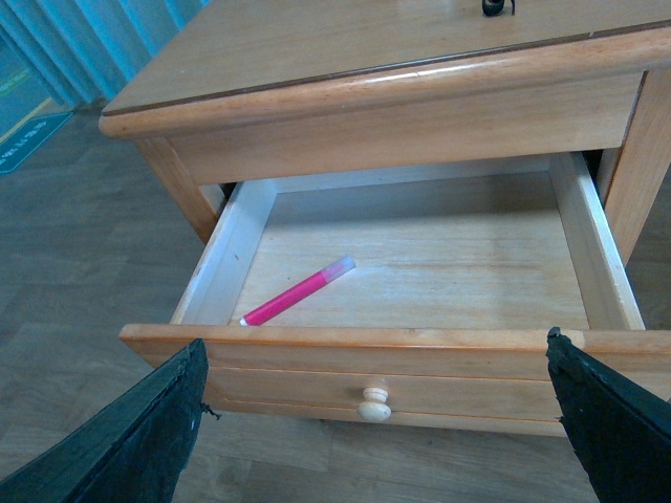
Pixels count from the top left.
Find the depth of the round knob seen at 374,403.
(A) 50.9 cm
(B) 28.9 cm
(C) 16.4 cm
(D) 9.3 cm
B
What's the as-the-crow-flies distance from the round knob seen at 374,403 to the surface at 543,222?
(A) 46.2 cm
(B) 25.6 cm
(C) 14.2 cm
B
Which of these two is further from the camera: the open drawer seen at 473,381, the pink marker seen at 298,292?
(A) the pink marker
(B) the open drawer
A
